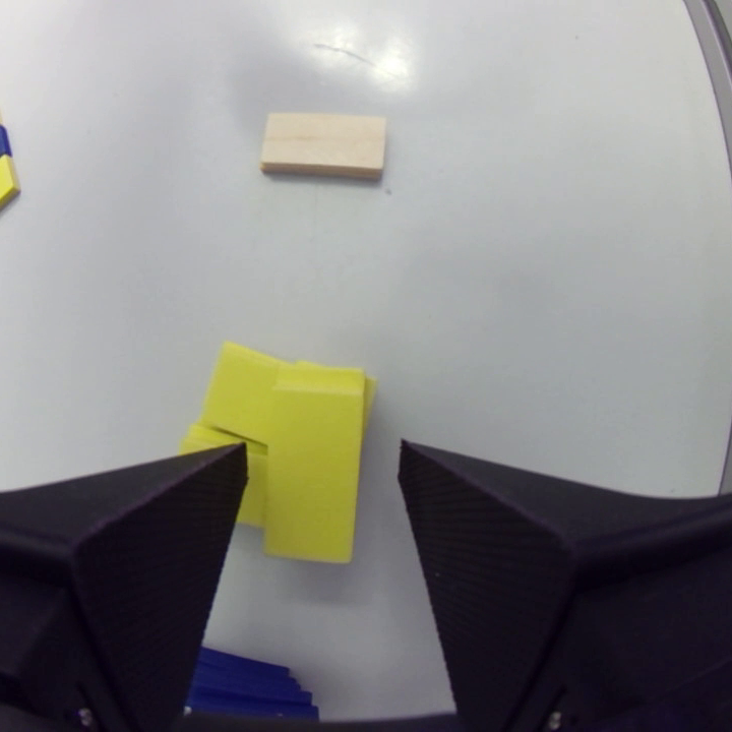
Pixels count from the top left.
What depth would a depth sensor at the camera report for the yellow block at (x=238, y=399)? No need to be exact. 12 centimeters
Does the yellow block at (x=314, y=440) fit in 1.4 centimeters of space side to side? No
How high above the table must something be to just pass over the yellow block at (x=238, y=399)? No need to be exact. 2 centimeters
